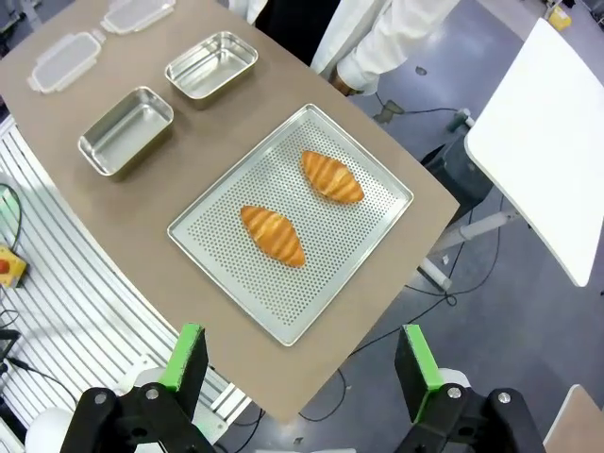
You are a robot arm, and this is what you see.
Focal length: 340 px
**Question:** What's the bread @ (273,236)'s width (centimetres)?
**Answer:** 7.1 centimetres

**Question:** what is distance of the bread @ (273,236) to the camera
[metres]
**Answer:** 0.586 metres

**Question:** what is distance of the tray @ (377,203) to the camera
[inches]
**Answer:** 27.1 inches

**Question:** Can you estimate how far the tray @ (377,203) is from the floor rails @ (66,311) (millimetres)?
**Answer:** 742 millimetres

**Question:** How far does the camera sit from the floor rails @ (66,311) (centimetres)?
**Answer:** 64.6 centimetres

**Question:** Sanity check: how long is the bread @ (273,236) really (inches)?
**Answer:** 5.4 inches

